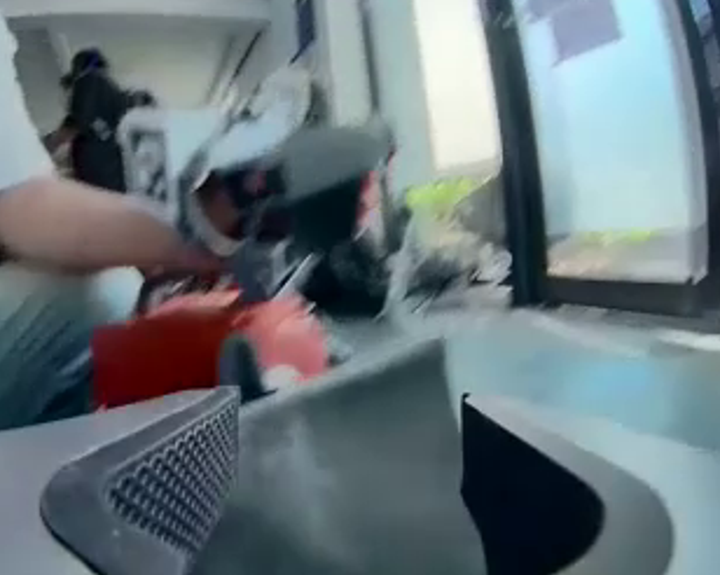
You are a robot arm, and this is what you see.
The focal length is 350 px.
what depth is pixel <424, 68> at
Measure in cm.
Somewhere near 174.9 cm.
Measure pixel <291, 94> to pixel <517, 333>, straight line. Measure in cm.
Roughly 190.7 cm in a straight line.
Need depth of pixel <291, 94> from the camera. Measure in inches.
Roughly 79.6 in from the viewpoint.
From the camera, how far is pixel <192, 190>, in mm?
181 mm from the camera.
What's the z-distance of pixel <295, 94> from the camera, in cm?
Approximately 200.0 cm.
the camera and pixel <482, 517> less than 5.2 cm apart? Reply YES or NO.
NO
